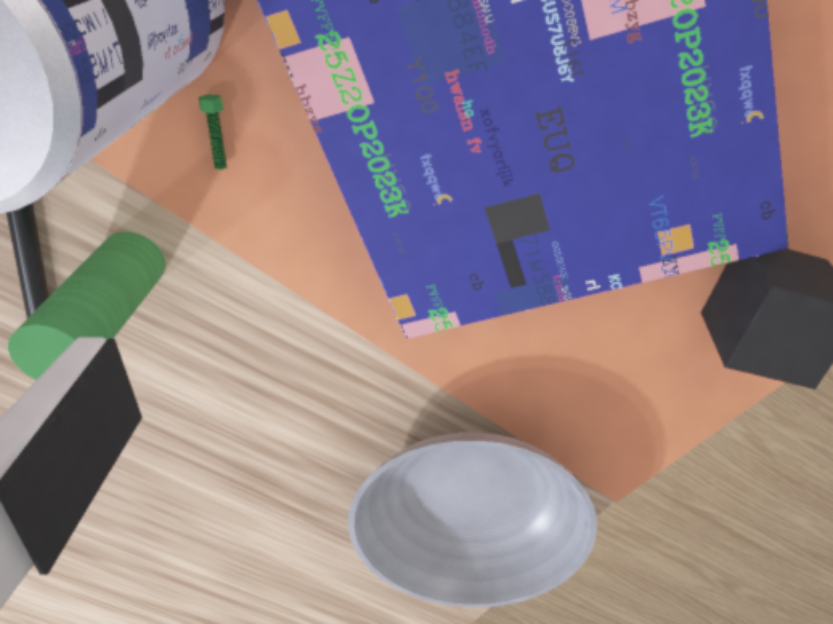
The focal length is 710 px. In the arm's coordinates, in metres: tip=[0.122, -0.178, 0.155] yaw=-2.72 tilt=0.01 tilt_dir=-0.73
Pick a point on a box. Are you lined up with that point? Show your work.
Box: at (527, 81)
Going straight down, the gripper lands at: (494, 72)
Error right in the image ≈ 0.012 m
Error up in the image ≈ -0.003 m
Image right, in the arm's axes = (cos(yaw), sin(yaw)) = (cos(-2.72), sin(-2.72)) = (-0.912, -0.409)
Image up, in the arm's axes = (-sin(yaw), cos(yaw)) = (0.409, -0.912)
Move = error right × image right + error up × image up = 0.012 × (-0.912, -0.409) + (-0.003) × (0.409, -0.912) = (-0.012, -0.002) m
Target = tip + move = (0.122, -0.178) + (-0.012, -0.002) = (0.110, -0.180) m
Distance to move = √((-0.012)² + (-0.002)²) = 0.012 m
Lined up (within 0.02 m)? 0.012 < 0.02, so yes
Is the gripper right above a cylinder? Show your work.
Cylinder: at (89, 302)
Going straight down, the gripper lands at: (494, 72)
Error right in the image ≈ -0.149 m
Error up in the image ≈ -0.077 m
Image right, in the arm's axes = (cos(yaw), sin(yaw)) = (cos(-2.72), sin(-2.72)) = (-0.912, -0.409)
Image up, in the arm's axes = (-sin(yaw), cos(yaw)) = (0.409, -0.912)
Move = error right × image right + error up × image up = -0.149 × (-0.912, -0.409) + (-0.077) × (0.409, -0.912) = (0.104, 0.131) m
Target = tip + move = (0.122, -0.178) + (0.104, 0.131) = (0.226, -0.047) m
Distance to move = √(0.104² + 0.131²) = 0.167 m
Lined up (within 0.02 m)? 0.167 ≥ 0.02, so no
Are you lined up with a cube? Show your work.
Cube: at (782, 316)
Going straight down, the gripper lands at: (494, 72)
Error right in the image ≈ 0.112 m
Error up in the image ≈ -0.087 m
Image right, in the arm's axes = (cos(yaw), sin(yaw)) = (cos(-2.72), sin(-2.72)) = (-0.912, -0.409)
Image up, in the arm's axes = (-sin(yaw), cos(yaw)) = (0.409, -0.912)
Move = error right × image right + error up × image up = 0.112 × (-0.912, -0.409) + (-0.087) × (0.409, -0.912) = (-0.138, 0.034) m
Target = tip + move = (0.122, -0.178) + (-0.138, 0.034) = (-0.016, -0.144) m
Distance to move = √((-0.138)² + 0.034²) = 0.142 m
Lined up (within 0.02 m)? 0.142 ≥ 0.02, so no
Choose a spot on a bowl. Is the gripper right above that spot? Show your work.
Bowl: at (472, 520)
Going straight down, the gripper lands at: (494, 72)
Error right in the image ≈ -0.010 m
Error up in the image ≈ -0.250 m
Image right, in the arm's axes = (cos(yaw), sin(yaw)) = (cos(-2.72), sin(-2.72)) = (-0.912, -0.409)
Image up, in the arm's axes = (-sin(yaw), cos(yaw)) = (0.409, -0.912)
Move = error right × image right + error up × image up = -0.010 × (-0.912, -0.409) + (-0.250) × (0.409, -0.912) = (-0.093, 0.232) m
Target = tip + move = (0.122, -0.178) + (-0.093, 0.232) = (0.029, 0.054) m
Distance to move = √((-0.093)² + 0.232²) = 0.250 m
Lined up (within 0.02 m)? 0.250 ≥ 0.02, so no
